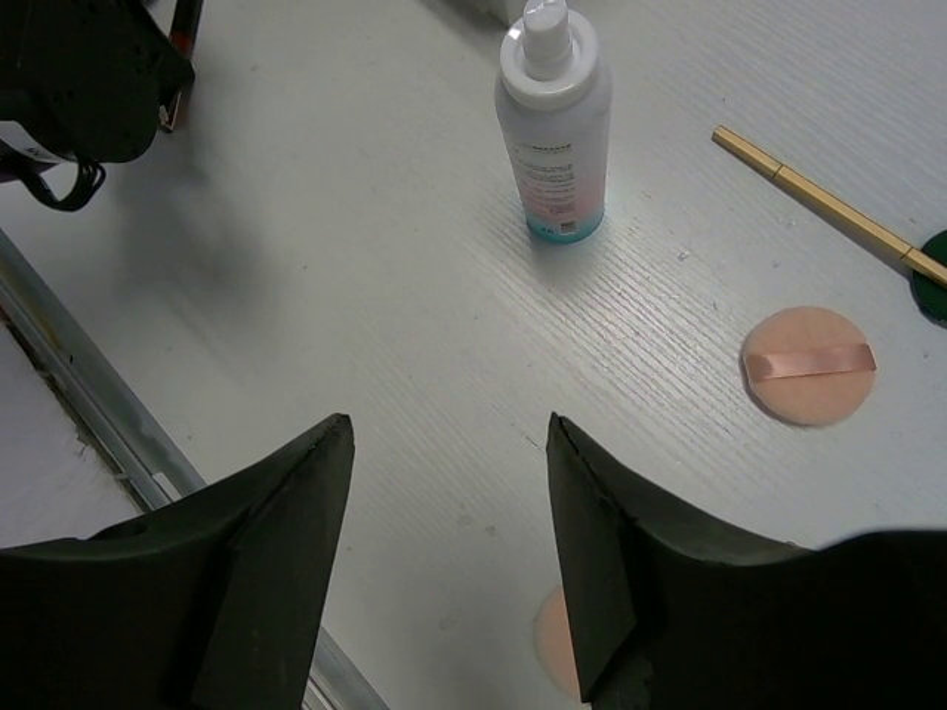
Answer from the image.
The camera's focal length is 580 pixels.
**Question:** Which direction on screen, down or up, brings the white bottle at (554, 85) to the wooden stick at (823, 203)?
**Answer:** Down.

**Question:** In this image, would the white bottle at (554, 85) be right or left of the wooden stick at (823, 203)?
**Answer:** Left.

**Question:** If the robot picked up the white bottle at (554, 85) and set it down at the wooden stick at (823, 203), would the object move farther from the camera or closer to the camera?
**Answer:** Farther.

